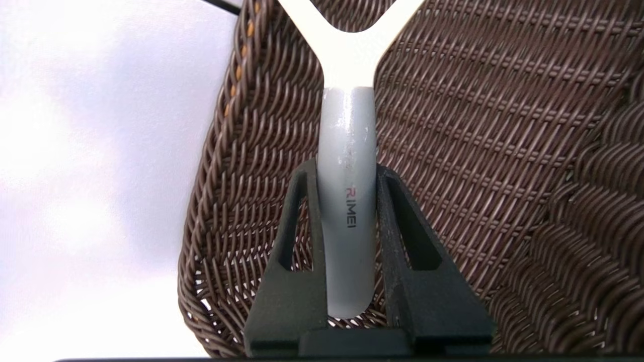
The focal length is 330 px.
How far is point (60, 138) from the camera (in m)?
0.145
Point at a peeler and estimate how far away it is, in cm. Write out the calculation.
Pixel: (348, 136)
Edge pixels: (350, 32), (350, 317)
Apparent size = 317 - 32 = 285 px
Actual size ≈ 12.4 cm
Depth = focal length · actual size / apparent size = 330 · 12.4 / 285 = 14.4 cm
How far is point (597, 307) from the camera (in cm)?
11.4
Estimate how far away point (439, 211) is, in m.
0.205
